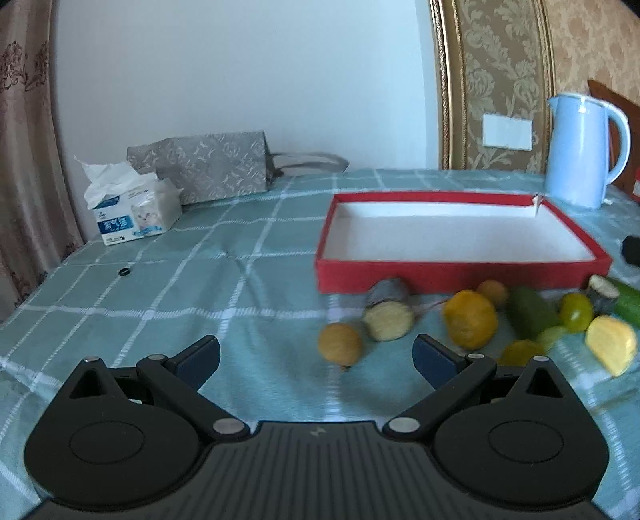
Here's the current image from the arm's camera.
<question>Tell me which of the grey patterned bag seen at (214,167) and the yellow fruit seen at (470,315) is more distant from the lens. Return JSON.</question>
<answer>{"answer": "grey patterned bag"}</answer>
<question>distance from the yellow fruit seen at (470,315) to the tissue box seen at (147,210) (inches)? Roughly is fine. Return JSON.</question>
<answer>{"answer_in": 18}</answer>
<question>I'm wondering whether the small brown round fruit seen at (339,342) is less wide than 2 inches. Return JSON.</question>
<answer>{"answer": true}</answer>
<question>Which of the tissue box seen at (147,210) and the small brown round fruit seen at (339,342) is the camera farther from? Return JSON.</question>
<answer>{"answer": "tissue box"}</answer>
